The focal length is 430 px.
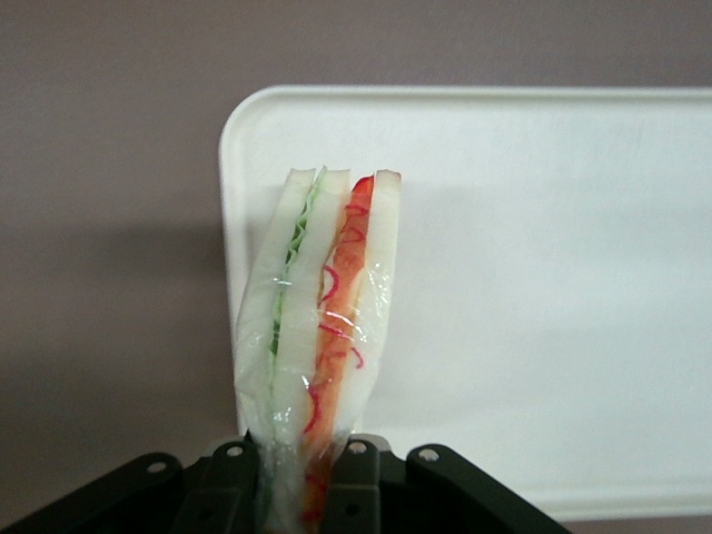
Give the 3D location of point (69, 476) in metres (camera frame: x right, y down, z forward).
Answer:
(-0.187, 0.131, 0.276)

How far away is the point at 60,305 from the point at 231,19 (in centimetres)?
19.0

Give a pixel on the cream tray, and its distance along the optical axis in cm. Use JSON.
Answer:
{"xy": [535, 289], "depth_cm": 26.5}

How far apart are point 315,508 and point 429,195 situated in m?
0.183

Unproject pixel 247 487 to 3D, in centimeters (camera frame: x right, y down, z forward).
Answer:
(-2.6, 5.1, 10.2)

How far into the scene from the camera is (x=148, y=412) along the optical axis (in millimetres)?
270

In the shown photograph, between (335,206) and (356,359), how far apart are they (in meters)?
0.054

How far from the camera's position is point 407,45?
0.233m

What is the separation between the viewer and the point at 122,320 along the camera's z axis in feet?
0.842

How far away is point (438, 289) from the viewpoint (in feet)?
0.859

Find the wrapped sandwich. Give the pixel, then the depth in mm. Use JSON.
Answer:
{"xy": [316, 323], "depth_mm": 124}

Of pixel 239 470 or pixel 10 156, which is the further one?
pixel 10 156

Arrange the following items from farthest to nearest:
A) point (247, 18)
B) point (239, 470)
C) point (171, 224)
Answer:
point (171, 224) > point (247, 18) > point (239, 470)

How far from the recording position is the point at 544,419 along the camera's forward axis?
284mm

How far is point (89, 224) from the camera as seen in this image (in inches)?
9.61

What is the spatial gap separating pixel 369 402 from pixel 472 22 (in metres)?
0.228

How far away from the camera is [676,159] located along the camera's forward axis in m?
0.252

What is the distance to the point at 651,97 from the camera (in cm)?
24.3

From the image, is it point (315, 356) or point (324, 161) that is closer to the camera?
point (315, 356)
